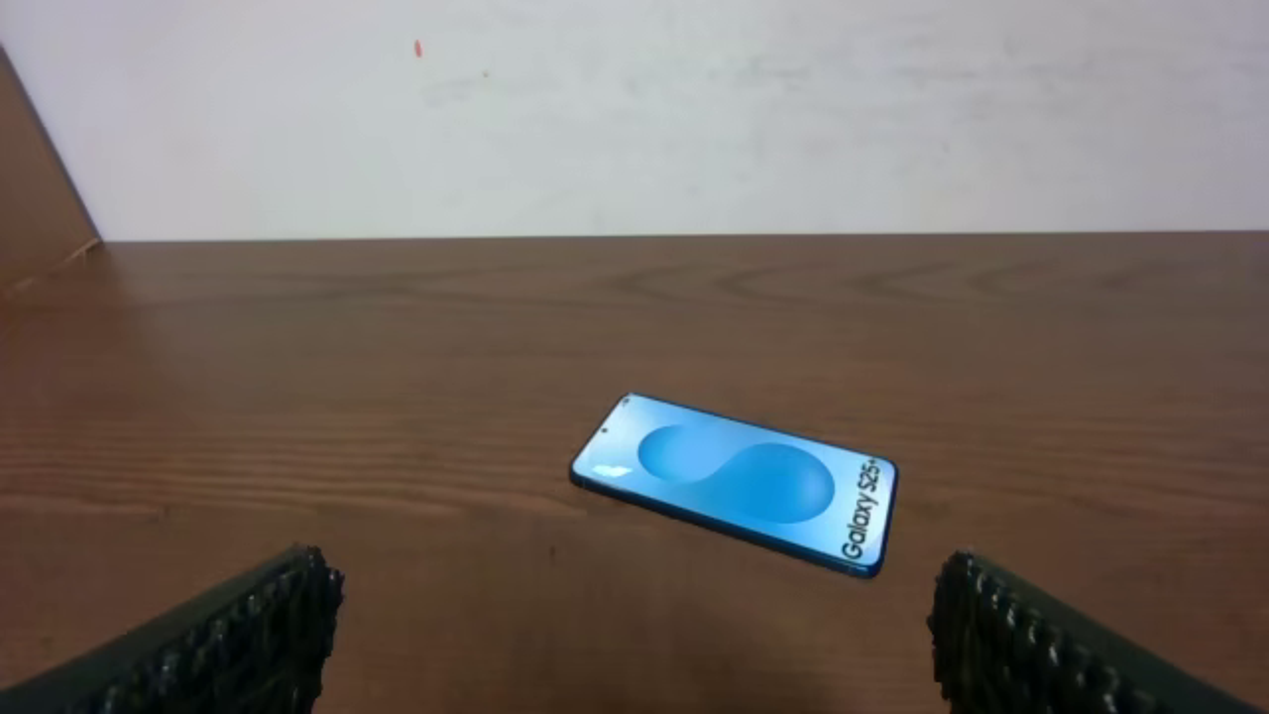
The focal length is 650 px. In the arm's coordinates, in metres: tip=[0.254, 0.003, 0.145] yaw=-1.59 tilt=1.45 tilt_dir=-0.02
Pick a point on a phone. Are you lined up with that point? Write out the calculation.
Phone: at (796, 494)
Going straight down, the gripper lands: below the image
Error right in the image ≈ 0.075 m
Error up in the image ≈ 0.167 m
Image right, in the arm's axes = (cos(yaw), sin(yaw)) = (cos(-1.59), sin(-1.59)) = (-0.019, -1.000)
Image up, in the arm's axes = (-sin(yaw), cos(yaw)) = (1.000, -0.019)
Move = error right · image right + error up · image up = 0.075 · (-0.019, -1.000) + 0.167 · (1.000, -0.019) = (0.166, -0.078) m
Target = tip + move = (0.254, 0.003) + (0.166, -0.078) = (0.420, -0.075) m
Distance to move = √(0.166² + (-0.078)²) = 0.183 m
Lined up (within 0.02 m)? 0.183 ≥ 0.02, so no
